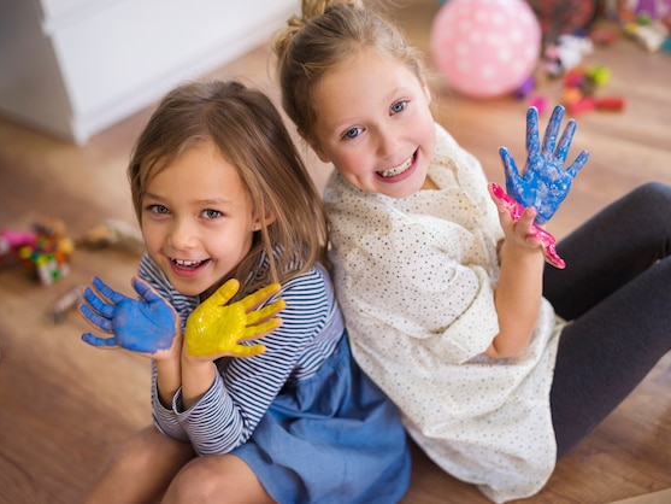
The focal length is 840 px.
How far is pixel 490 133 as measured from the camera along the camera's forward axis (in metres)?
2.17

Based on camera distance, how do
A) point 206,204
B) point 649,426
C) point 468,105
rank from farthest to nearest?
1. point 468,105
2. point 649,426
3. point 206,204

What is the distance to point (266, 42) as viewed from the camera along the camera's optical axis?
9.08 ft

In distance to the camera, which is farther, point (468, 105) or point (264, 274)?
point (468, 105)

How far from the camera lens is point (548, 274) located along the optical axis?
1.39 metres

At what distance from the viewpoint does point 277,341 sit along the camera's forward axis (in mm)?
1114

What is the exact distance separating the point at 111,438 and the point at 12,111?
1.38m

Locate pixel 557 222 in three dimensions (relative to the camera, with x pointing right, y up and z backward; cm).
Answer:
(48, 6, -182)

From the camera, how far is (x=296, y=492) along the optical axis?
1172 millimetres

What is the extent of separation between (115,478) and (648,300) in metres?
0.80

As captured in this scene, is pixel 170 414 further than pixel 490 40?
No

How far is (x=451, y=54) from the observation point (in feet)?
7.31

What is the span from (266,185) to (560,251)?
556 mm

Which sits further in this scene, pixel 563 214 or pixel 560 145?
pixel 563 214

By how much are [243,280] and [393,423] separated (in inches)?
13.0

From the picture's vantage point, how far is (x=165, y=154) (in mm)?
1034

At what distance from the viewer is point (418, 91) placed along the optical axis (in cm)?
110

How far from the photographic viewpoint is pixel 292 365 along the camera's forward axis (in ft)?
3.78

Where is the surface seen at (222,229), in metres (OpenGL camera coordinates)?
(-0.14, 0.03, -1.06)

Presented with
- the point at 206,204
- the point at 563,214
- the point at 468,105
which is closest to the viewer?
the point at 206,204

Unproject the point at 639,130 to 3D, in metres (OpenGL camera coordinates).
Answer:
(0.76, 0.30, -2.09)

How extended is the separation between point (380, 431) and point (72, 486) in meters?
0.56

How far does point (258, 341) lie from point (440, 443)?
0.34 meters
